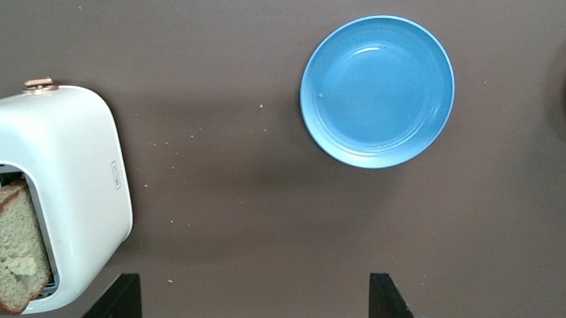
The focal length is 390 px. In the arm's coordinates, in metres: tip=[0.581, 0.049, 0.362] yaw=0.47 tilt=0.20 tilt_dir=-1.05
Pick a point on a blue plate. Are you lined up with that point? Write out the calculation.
Blue plate: pixel (378, 90)
Where the gripper would land: (269, 101)
Offset right in the image ≈ 0.145 m
Offset up in the image ≈ 0.014 m
Image right, in the arm's axes = (cos(yaw), sin(yaw)) = (cos(0.47), sin(0.47)) = (0.892, 0.453)
Image up, in the arm's axes = (-sin(yaw), cos(yaw)) = (-0.453, 0.892)
Move = offset right × image right + offset up × image up = 0.145 × (0.892, 0.453) + 0.014 × (-0.453, 0.892) = (0.123, 0.078) m
Target = tip + move = (0.581, 0.049) + (0.123, 0.078) = (0.704, 0.127) m
Distance to move = √(0.123² + 0.078²) = 0.146 m
Lined up (within 0.02 m)? 0.146 ≥ 0.02, so no
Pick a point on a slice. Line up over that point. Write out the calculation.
Slice: pixel (5, 263)
Where the gripper would land: (269, 101)
Offset right in the image ≈ -0.232 m
Offset up in the image ≈ -0.097 m
Image right, in the arm's axes = (cos(yaw), sin(yaw)) = (cos(0.47), sin(0.47)) = (0.892, 0.453)
Image up, in the arm's axes = (-sin(yaw), cos(yaw)) = (-0.453, 0.892)
Move = offset right × image right + offset up × image up = -0.232 × (0.892, 0.453) + (-0.097) × (-0.453, 0.892) = (-0.163, -0.192) m
Target = tip + move = (0.581, 0.049) + (-0.163, -0.192) = (0.418, -0.143) m
Distance to move = √((-0.163)² + (-0.192)²) = 0.252 m
Already lined up (within 0.02 m)? 0.252 ≥ 0.02, so no
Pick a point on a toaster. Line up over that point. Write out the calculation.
Toaster: pixel (50, 135)
Where the gripper would land: (269, 101)
Offset right in the image ≈ -0.211 m
Offset up in the image ≈ 0.002 m
Image right, in the arm's axes = (cos(yaw), sin(yaw)) = (cos(0.47), sin(0.47)) = (0.892, 0.453)
Image up, in the arm's axes = (-sin(yaw), cos(yaw)) = (-0.453, 0.892)
Move = offset right × image right + offset up × image up = -0.211 × (0.892, 0.453) + 0.002 × (-0.453, 0.892) = (-0.189, -0.094) m
Target = tip + move = (0.581, 0.049) + (-0.189, -0.094) = (0.392, -0.045) m
Distance to move = √((-0.189)² + (-0.094)²) = 0.211 m
Already lined up (within 0.02 m)? 0.211 ≥ 0.02, so no
